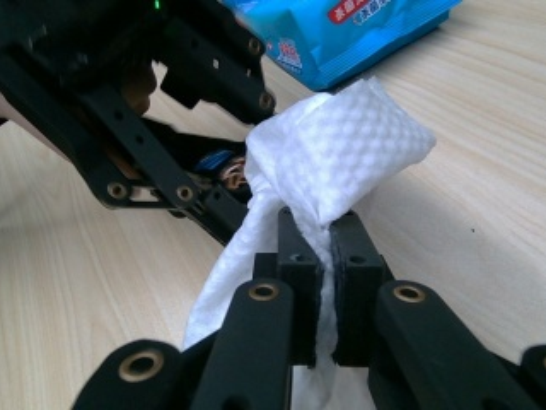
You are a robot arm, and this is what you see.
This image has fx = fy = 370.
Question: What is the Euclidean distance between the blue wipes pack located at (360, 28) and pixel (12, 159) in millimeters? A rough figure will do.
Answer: 362

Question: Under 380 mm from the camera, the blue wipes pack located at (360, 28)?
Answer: yes

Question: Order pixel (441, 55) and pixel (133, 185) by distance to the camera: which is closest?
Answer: pixel (133, 185)

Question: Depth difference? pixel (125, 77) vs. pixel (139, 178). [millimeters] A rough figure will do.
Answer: 25

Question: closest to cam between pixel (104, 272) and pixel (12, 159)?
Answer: pixel (104, 272)

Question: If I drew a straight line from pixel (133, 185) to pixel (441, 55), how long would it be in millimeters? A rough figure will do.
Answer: 224

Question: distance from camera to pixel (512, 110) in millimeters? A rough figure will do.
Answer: 202

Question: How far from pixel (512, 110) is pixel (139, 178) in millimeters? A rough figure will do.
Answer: 198

